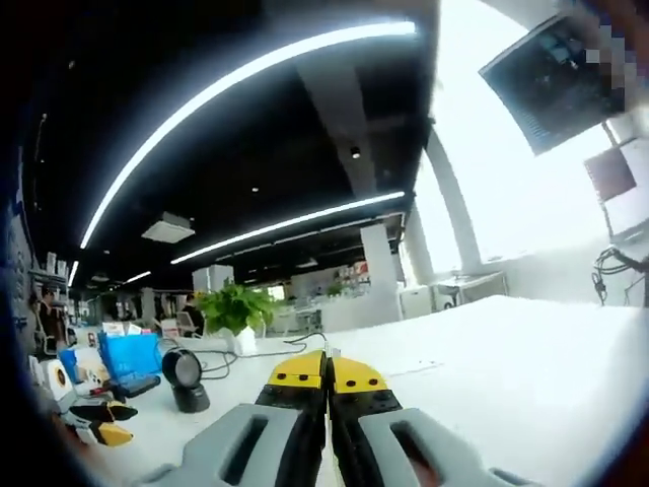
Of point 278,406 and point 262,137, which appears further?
point 262,137

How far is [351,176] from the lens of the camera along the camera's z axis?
3.318 metres

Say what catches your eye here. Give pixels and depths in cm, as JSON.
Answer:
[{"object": "white table", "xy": [507, 355], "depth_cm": 28.8}]

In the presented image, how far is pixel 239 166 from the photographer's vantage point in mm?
2553

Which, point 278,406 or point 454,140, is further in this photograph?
point 454,140

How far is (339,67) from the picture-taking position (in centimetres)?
147.9

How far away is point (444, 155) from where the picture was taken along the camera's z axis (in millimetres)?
2153

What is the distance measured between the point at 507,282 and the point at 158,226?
16.036ft

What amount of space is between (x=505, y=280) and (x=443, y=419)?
1644mm

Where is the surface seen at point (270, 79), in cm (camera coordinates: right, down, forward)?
(-63.9, -161.5, 148.3)

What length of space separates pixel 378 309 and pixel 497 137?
4.823 ft

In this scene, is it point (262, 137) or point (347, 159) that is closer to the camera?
point (262, 137)

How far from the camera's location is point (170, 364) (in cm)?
28.2

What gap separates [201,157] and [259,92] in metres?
1.176

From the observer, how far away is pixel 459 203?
2.090m

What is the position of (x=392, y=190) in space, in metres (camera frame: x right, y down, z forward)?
(1.069, -1.161, 3.965)

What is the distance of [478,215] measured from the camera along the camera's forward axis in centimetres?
173.8

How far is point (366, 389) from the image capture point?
74mm
